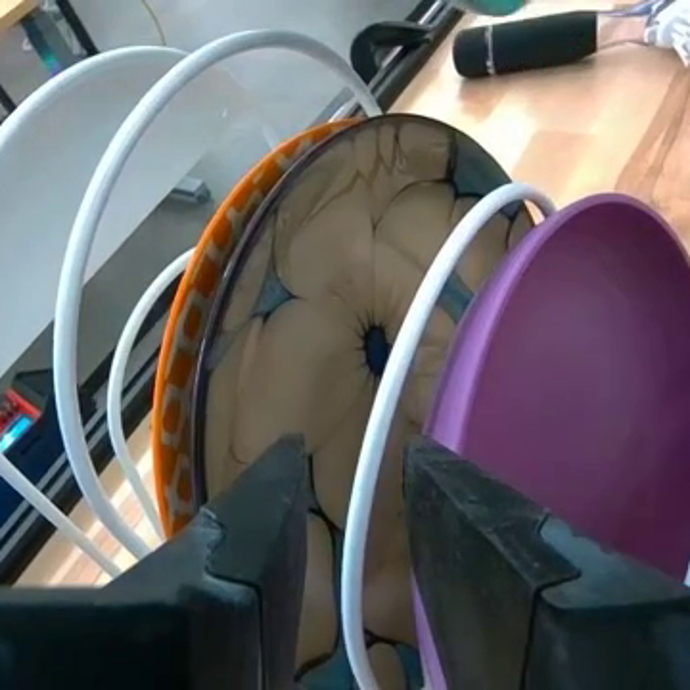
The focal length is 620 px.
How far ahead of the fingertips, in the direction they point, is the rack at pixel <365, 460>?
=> 3.7 centimetres
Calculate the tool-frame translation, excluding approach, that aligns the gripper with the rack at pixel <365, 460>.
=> Right by 0.6 centimetres and down by 2.1 centimetres
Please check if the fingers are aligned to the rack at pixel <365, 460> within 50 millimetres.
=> Yes
